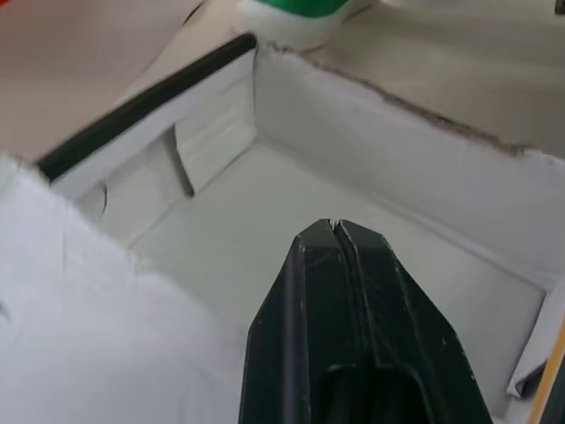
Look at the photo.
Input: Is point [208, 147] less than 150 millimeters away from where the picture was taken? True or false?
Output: false
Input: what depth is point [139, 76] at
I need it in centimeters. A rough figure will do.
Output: 31 centimeters
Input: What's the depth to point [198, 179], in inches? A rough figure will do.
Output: 9 inches
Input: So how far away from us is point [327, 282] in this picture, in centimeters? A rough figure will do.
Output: 7 centimeters
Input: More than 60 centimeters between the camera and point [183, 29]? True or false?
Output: false
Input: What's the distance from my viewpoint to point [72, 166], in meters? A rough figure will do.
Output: 0.16 meters
